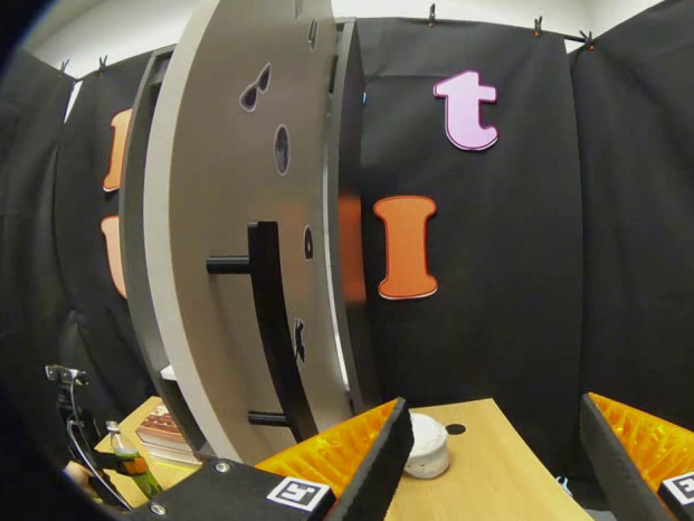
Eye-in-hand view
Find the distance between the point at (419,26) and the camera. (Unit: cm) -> Around 79.7 cm
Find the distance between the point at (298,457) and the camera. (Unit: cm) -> Around 10.3 cm
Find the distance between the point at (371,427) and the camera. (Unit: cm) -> Around 12.7 cm
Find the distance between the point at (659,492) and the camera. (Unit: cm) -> Around 4.5 cm
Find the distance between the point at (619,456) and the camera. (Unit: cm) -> Around 7.0 cm
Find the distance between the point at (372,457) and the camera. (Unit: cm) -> Around 10.5 cm
